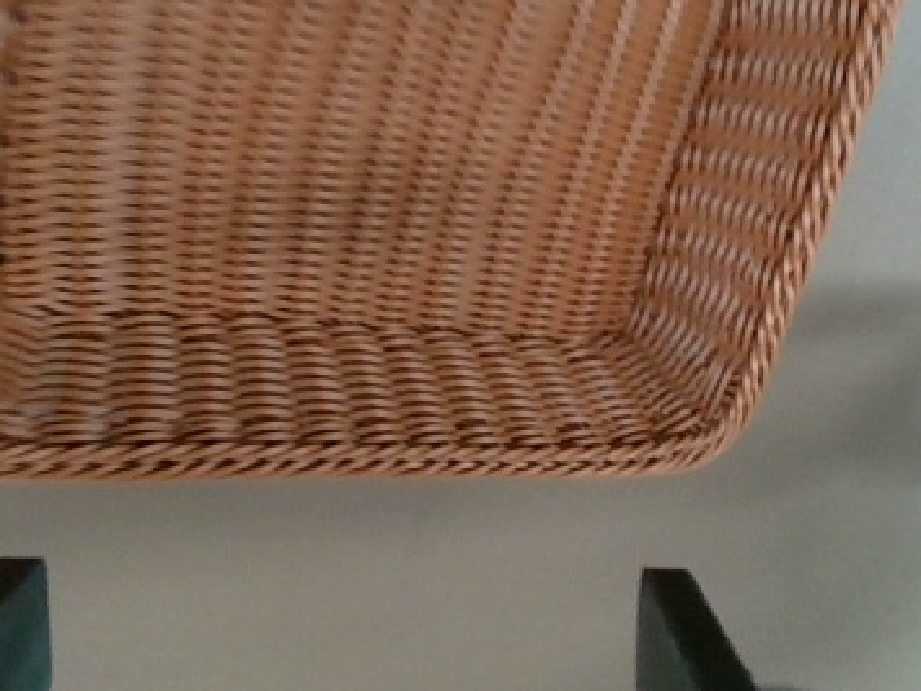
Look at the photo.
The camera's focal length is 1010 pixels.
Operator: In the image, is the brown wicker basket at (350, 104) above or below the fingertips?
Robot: above
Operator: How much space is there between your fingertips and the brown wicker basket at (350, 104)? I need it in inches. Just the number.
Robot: 9.3
